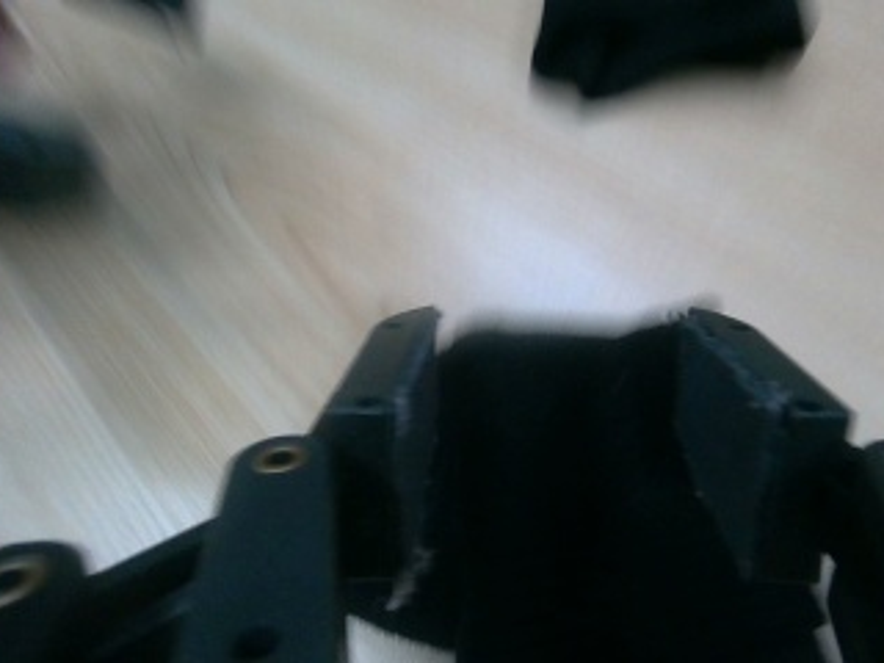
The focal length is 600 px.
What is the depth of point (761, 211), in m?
0.18
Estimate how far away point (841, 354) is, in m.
0.15
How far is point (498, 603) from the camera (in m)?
0.10
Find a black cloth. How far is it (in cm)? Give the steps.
Position in the image: (611, 42)
Edge pixels: (537, 48), (799, 48)
Size in the image = 799 - 537 = 262 px
Real size ≈ 8.9 cm
Depth = focal length × real size / size in the image = 600 × 8.9 / 262 = 20.4 cm
